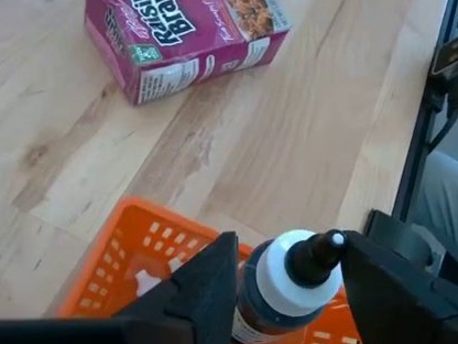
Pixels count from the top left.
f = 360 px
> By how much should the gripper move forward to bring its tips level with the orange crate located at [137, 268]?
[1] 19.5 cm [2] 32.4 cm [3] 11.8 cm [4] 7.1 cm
4
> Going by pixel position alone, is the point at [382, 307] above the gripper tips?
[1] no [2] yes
1
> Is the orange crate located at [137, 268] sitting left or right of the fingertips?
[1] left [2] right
1
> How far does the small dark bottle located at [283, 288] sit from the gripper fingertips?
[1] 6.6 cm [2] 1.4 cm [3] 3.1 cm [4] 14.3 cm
2
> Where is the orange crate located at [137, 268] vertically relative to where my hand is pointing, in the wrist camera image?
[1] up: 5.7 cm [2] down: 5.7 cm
2
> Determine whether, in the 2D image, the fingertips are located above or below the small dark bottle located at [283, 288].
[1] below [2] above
2
